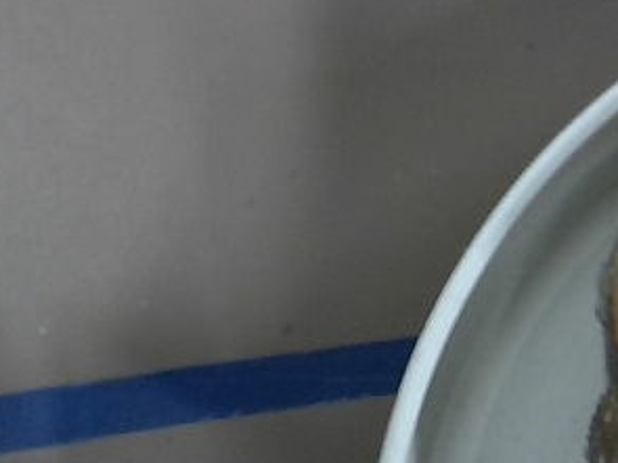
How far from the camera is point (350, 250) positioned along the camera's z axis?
164 millimetres

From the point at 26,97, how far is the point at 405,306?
71mm

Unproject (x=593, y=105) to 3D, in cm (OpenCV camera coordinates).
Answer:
(4.9, -2.2, 16.7)

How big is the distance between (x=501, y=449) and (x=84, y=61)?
0.323ft

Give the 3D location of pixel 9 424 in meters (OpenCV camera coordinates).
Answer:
(-0.049, 0.031, 0.158)

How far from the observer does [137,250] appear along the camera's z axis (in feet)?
0.512

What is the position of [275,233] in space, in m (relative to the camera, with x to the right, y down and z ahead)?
(-0.006, 0.000, 0.160)

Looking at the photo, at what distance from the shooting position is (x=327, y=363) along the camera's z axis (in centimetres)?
16.7

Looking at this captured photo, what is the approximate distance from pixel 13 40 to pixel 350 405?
8.2 cm

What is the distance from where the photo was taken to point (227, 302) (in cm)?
16.1

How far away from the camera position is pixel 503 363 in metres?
0.174

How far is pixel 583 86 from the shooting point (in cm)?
16.6

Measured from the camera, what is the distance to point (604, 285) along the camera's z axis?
0.163 m

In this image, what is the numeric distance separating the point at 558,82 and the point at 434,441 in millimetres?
65

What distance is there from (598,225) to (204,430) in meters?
0.077

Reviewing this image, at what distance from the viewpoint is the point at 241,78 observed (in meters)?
0.154

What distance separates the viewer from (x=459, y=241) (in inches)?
6.59

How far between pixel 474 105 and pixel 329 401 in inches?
2.21
